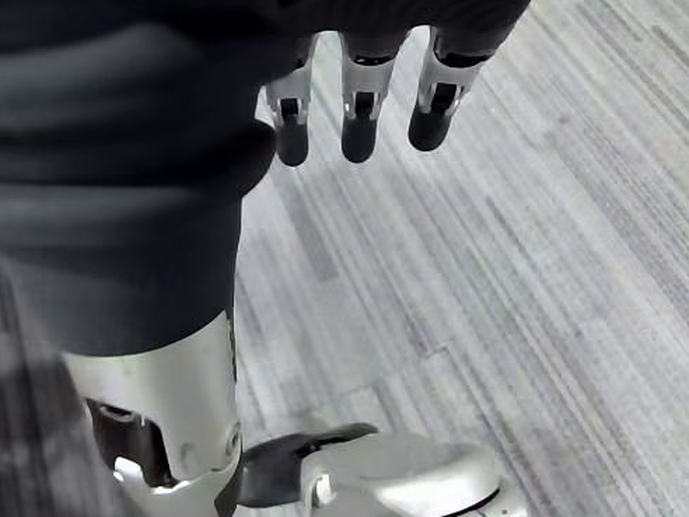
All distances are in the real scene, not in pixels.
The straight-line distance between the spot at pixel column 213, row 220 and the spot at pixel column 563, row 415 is 22.5 inches.
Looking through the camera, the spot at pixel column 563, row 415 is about 20.8 inches away.
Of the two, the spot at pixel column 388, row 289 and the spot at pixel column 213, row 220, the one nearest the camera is the spot at pixel column 213, row 220.
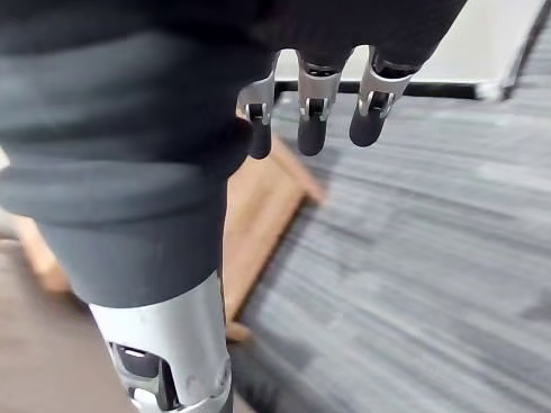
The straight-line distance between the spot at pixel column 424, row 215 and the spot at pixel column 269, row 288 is 15.9 inches.
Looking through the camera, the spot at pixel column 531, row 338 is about 21.8 inches away.
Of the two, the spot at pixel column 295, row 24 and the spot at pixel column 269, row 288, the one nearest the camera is the spot at pixel column 295, row 24.
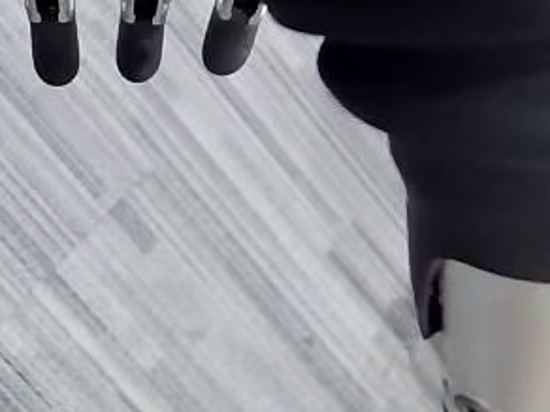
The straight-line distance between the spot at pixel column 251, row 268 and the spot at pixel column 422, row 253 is 27.1 inches.
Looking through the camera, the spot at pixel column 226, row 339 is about 28.4 inches away.
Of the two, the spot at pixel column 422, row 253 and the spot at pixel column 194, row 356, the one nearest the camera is the spot at pixel column 422, row 253.
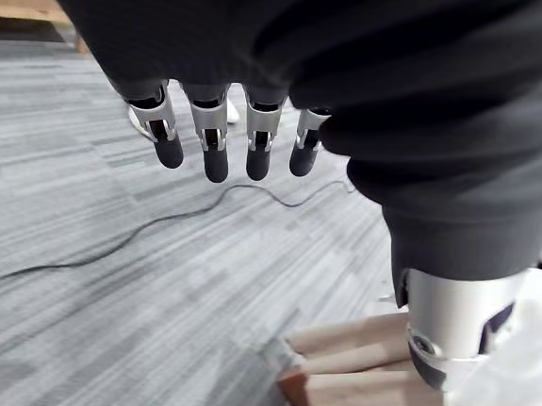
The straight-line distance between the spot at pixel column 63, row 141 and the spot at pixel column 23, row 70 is 12.4 inches.
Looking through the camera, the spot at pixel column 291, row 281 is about 34.7 inches away.
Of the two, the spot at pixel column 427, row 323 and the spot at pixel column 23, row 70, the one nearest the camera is the spot at pixel column 427, row 323.
